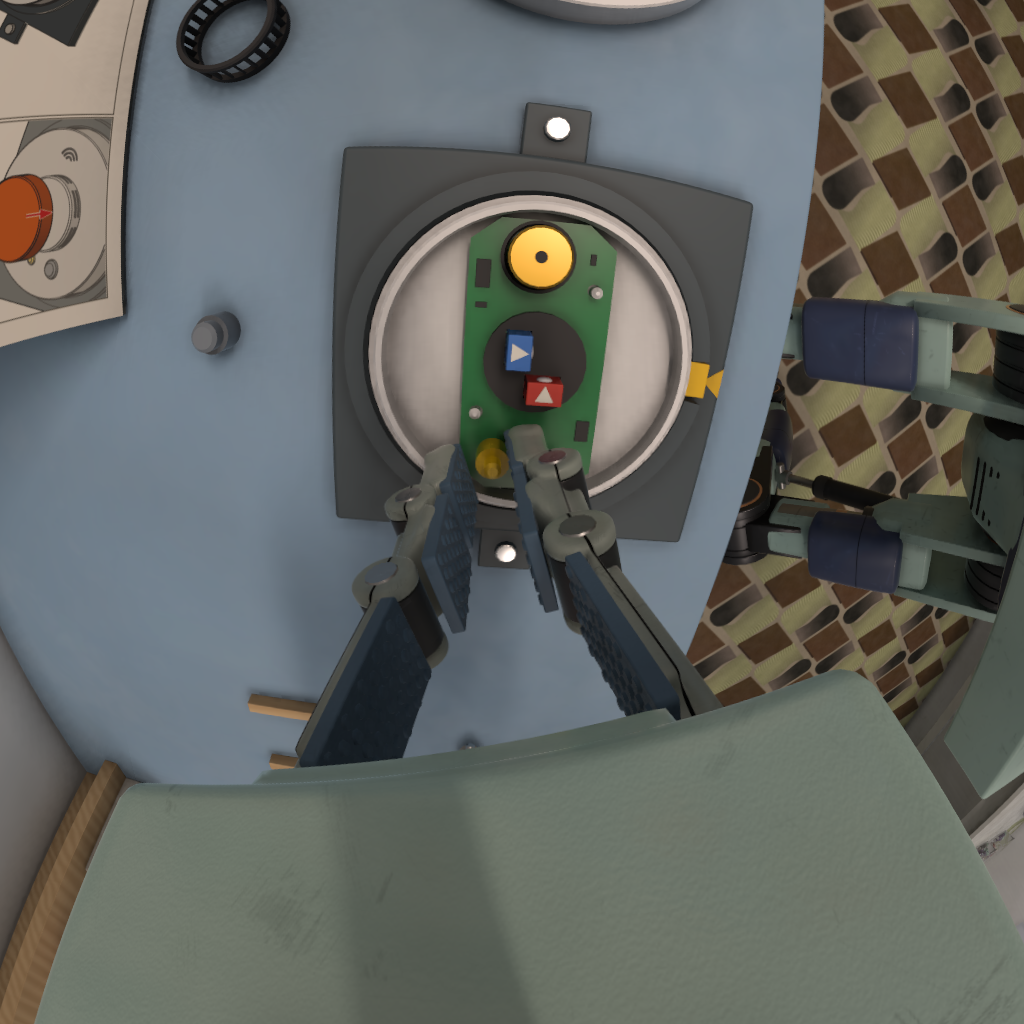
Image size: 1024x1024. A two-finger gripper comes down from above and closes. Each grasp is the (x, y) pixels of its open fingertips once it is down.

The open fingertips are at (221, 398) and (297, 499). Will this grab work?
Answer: No

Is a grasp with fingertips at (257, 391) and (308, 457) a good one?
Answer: No

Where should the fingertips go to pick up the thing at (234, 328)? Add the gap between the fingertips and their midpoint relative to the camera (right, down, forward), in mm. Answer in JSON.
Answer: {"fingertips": [[211, 288], [236, 374]], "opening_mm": 37, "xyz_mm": [-116, -72, 178]}

